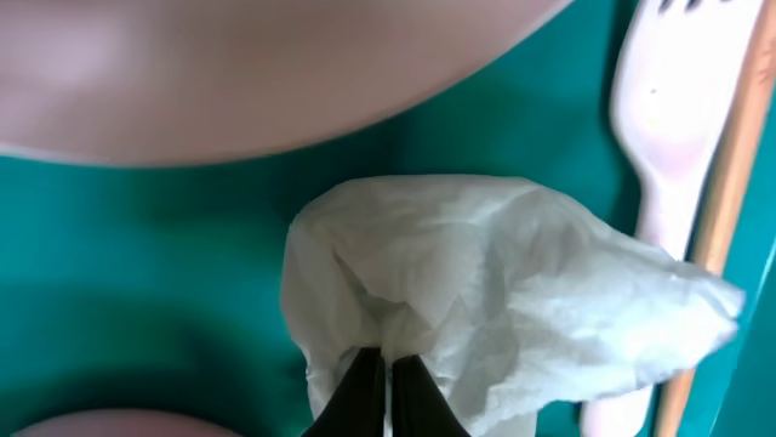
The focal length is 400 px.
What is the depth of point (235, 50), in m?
0.06
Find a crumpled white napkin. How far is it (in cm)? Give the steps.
Pixel: (486, 291)
Opposite edges: (283, 305), (742, 305)
Size in pixels = 742 − 283 = 459 px
Actual size ≈ 11.9 cm
Distance = focal length × actual size ÷ size in pixels = 400 × 11.9 ÷ 459 = 10.4 cm
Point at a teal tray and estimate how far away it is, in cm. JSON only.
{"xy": [144, 267], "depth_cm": 9.6}
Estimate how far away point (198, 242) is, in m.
0.09
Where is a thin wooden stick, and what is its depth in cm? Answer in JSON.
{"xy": [734, 158], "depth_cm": 8.8}
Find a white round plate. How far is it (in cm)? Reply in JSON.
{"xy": [243, 61], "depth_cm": 6.4}
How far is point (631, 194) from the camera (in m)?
0.10
